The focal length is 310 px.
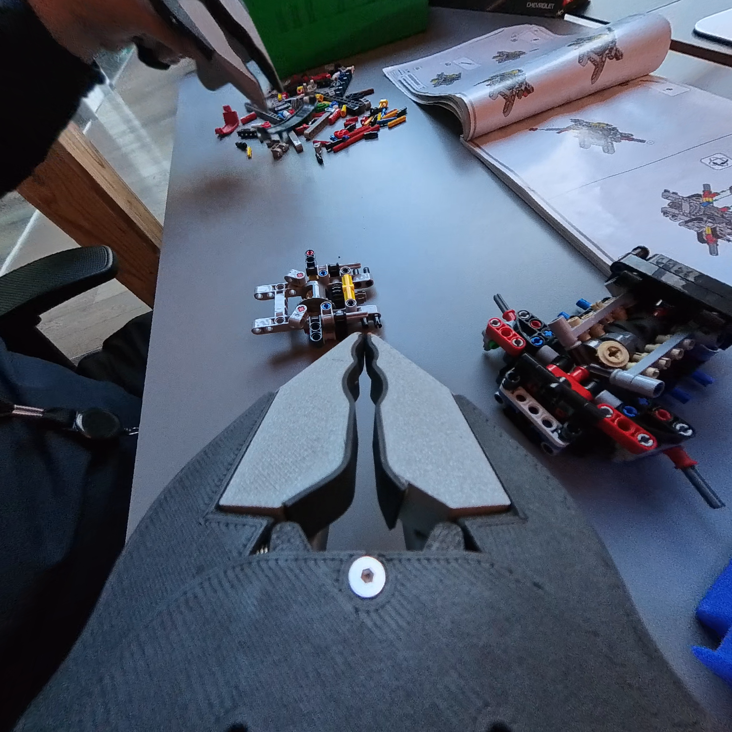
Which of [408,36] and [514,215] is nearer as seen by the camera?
[514,215]

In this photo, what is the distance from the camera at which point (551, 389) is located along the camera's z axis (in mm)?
136

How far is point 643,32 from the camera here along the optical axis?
0.907ft

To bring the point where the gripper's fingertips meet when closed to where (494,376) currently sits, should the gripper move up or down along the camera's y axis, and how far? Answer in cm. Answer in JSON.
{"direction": "down", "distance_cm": 2.0}

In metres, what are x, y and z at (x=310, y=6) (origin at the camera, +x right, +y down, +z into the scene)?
(-0.083, -0.536, 0.457)

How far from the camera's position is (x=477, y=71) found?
0.38 meters

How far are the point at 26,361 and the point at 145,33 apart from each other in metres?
0.32

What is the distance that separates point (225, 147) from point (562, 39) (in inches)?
17.84

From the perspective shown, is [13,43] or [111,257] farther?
[111,257]

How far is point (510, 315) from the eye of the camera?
0.18 m

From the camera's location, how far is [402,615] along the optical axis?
46 mm

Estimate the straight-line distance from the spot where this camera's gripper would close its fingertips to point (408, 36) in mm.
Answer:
641

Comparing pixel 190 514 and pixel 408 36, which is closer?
pixel 190 514

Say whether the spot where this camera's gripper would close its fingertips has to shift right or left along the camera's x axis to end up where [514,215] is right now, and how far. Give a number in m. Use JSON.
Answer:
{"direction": "right", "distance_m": 0.119}

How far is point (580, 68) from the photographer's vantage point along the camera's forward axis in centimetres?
28.0

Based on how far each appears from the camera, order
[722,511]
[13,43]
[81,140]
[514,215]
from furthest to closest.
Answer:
[81,140] → [13,43] → [514,215] → [722,511]

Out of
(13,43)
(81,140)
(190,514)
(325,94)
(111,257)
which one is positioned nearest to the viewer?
(190,514)

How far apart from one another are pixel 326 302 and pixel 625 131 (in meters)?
0.30

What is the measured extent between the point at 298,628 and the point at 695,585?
163 mm

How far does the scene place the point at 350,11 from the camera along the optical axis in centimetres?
47.0

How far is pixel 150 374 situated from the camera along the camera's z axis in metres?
0.23

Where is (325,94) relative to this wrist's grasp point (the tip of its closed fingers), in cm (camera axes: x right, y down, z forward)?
(-5.7, -36.9, 28.1)

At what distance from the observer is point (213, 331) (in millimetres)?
245

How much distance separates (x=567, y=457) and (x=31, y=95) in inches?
20.84

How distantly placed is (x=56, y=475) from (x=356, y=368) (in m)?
0.24

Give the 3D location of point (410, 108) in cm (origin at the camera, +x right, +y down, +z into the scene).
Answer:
(5.5, -31.6, 37.6)

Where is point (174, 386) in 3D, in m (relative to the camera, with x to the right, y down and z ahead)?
(-0.140, 0.015, 0.224)
